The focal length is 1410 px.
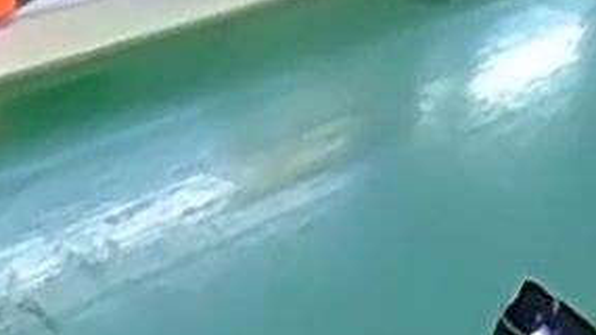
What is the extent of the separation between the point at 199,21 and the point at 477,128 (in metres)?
0.611

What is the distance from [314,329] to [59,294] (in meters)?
0.132

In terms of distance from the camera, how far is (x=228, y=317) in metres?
0.672

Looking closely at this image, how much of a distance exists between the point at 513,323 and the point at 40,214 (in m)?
0.234

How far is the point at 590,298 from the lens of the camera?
67.46 inches

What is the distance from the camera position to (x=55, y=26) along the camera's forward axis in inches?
34.57

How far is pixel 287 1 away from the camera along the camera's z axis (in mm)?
1026

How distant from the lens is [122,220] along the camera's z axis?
0.701m

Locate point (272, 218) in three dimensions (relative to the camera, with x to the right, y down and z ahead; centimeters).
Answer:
(-1.3, 2.6, 72.4)

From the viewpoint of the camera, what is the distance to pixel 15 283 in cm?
64.8

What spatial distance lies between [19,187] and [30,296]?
0.236ft

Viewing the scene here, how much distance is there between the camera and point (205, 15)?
0.982 metres

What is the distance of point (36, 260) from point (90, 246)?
1.20 inches

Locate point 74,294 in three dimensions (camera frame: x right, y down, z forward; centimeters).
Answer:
(-10.4, 5.9, 65.1)

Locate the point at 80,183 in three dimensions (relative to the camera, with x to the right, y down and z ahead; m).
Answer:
(-0.110, 0.008, 0.713)

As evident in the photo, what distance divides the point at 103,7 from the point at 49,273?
291 millimetres

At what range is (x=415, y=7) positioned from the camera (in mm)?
1119

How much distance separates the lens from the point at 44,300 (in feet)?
2.107
